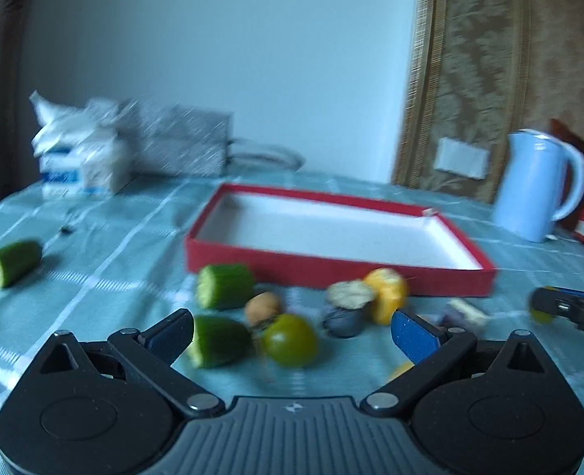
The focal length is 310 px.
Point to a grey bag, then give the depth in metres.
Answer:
(182, 146), 0.504 metres

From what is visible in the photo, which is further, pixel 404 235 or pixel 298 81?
pixel 298 81

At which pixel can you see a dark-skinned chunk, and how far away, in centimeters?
[348, 305], 20.6 centimeters

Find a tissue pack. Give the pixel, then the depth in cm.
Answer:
(80,170), 36.2 cm

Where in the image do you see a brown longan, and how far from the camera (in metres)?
[262,307], 0.206 metres

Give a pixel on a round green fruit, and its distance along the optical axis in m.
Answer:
(291, 340), 0.173 m

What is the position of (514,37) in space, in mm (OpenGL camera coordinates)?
(694, 627, -605)

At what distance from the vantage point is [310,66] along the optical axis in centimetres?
73.0

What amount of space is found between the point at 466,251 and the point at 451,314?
16.1 centimetres

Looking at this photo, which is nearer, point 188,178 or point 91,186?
point 91,186

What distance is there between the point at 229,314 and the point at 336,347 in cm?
8.2

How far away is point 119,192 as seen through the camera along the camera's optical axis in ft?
1.37

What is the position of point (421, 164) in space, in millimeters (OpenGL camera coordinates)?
(352, 199, -765)

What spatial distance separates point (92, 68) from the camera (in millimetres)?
666

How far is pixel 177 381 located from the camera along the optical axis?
0.218ft

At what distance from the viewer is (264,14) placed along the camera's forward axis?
0.66 m

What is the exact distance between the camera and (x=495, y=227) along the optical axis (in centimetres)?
54.7

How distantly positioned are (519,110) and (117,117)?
107.2 cm

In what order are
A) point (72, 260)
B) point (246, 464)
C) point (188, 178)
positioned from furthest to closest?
point (188, 178), point (72, 260), point (246, 464)

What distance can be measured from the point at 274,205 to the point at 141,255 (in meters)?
0.20

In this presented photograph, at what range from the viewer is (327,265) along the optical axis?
253mm

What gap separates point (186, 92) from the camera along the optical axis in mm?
735
